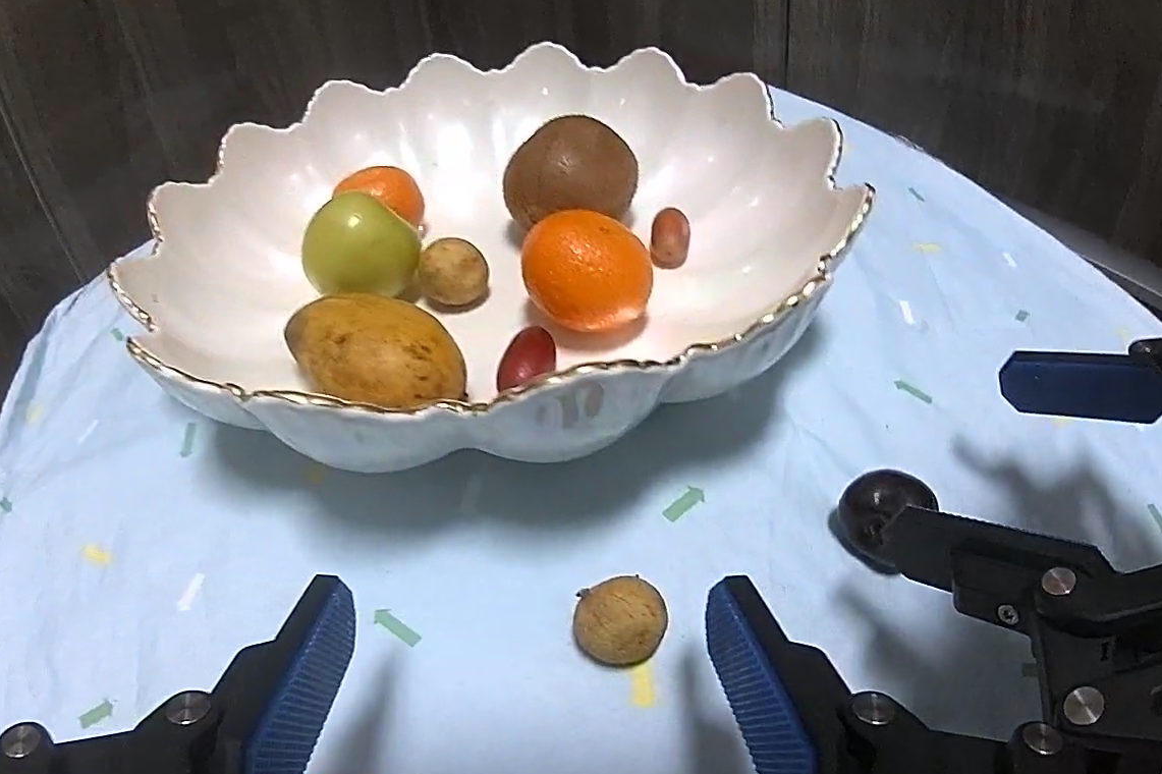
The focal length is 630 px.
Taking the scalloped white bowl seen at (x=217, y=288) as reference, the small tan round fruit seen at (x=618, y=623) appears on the right side in the photo.
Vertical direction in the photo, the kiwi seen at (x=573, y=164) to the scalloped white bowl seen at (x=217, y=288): down.
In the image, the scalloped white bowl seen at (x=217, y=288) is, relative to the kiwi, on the left.
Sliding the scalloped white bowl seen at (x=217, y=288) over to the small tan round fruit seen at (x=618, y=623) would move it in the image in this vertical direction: down.
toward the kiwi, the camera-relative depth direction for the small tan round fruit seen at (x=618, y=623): farther
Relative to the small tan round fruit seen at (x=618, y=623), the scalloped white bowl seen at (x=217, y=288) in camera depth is farther.
